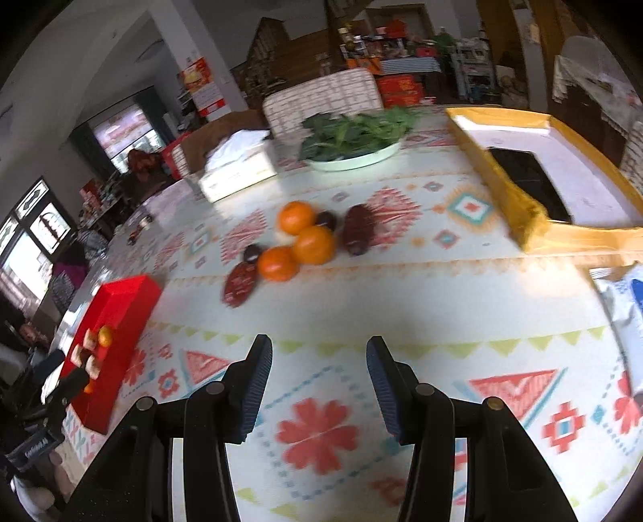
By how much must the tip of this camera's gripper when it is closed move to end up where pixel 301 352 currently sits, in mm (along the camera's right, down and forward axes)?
(-13, 19, 47)

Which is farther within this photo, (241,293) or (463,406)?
(241,293)

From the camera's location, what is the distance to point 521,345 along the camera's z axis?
117mm

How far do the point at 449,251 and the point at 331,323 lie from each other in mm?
115

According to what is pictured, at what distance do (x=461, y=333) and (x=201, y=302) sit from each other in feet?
0.836

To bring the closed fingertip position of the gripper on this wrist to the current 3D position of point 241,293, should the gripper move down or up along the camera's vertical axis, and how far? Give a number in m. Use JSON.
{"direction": "up", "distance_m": 0.021}

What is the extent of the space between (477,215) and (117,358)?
0.440 metres

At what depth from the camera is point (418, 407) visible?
0.221 feet

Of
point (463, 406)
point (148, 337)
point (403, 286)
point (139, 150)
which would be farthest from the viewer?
point (139, 150)

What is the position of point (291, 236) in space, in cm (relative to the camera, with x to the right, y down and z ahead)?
(-2.6, -4.2, 24.9)

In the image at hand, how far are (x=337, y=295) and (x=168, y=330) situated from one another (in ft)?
0.667

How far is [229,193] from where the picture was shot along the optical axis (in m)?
0.426

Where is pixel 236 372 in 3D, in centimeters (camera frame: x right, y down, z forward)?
(-3.1, 3.6, 8.5)

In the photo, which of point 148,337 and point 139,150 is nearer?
point 148,337

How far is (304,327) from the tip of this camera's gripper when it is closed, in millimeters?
62

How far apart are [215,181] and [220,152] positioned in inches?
2.61

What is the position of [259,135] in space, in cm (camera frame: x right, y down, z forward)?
(-11.0, -27.1, 40.4)

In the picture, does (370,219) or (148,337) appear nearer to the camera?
(370,219)

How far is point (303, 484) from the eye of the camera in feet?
0.369

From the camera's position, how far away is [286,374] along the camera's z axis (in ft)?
0.555

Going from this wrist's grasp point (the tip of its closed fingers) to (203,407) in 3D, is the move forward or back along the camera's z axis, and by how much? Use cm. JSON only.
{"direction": "back", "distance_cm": 6.6}

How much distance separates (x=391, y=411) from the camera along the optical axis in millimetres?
71

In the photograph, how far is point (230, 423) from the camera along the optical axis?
0.211 feet

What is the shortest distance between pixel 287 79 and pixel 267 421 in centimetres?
407.5

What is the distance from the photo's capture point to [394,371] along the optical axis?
85mm

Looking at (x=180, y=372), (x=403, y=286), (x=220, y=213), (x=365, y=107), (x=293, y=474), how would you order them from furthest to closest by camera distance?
(x=365, y=107), (x=220, y=213), (x=180, y=372), (x=403, y=286), (x=293, y=474)

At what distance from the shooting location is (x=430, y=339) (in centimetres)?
14.8
